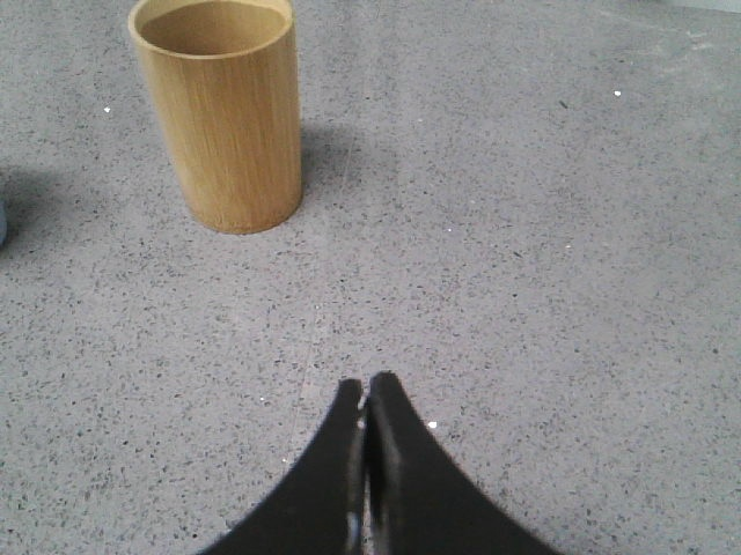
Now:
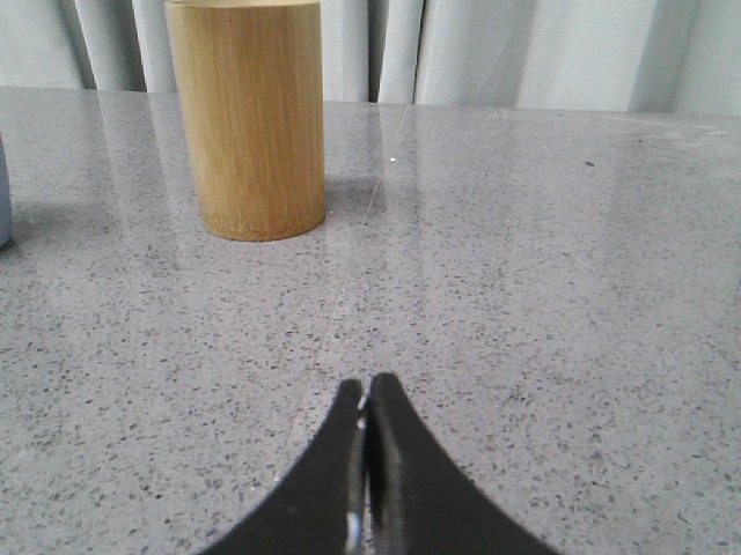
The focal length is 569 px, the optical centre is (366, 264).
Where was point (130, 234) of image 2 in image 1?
[119, 221]
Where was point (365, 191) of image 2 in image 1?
[340, 151]
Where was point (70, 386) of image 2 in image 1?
[107, 426]
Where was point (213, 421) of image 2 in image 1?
[224, 462]
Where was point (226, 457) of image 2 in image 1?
[237, 498]
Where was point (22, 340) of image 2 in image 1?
[55, 371]
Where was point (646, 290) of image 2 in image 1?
[575, 306]
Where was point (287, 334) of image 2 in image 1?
[275, 363]
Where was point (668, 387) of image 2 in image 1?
[567, 423]
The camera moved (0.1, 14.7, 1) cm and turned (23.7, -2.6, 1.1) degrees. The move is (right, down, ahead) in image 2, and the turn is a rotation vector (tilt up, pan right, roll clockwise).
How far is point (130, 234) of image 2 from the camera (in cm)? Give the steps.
Same point in image 1: (119, 221)
Lens distortion: small
Without the rotation = (119, 221) rotated by (-23.7, 2.6, -1.1) degrees = (138, 468)
Disparity in y = 468 - 234 = 234 px
Pixels from centre = 468 - 264 = 204 px
Depth = (focal length * move down - pixels from centre * move ahead) / disparity = (569 * 14.7 - 204 * 1) / 234 = (8364.3 - 204) / 234 = 8160.3 / 234 = 34.9 cm
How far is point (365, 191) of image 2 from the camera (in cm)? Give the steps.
Same point in image 1: (340, 151)
Lens distortion: small
Without the rotation = (340, 151) rotated by (-23.7, 2.6, -1.1) degrees = (366, 390)
Disparity in y = 390 - 191 = 199 px
Pixels from centre = 390 - 264 = 126 px
Depth = (focal length * move down - pixels from centre * move ahead) / disparity = (569 * 14.7 - 126 * 1) / 199 = (8364.3 - 126) / 199 = 8238.3 / 199 = 41.4 cm
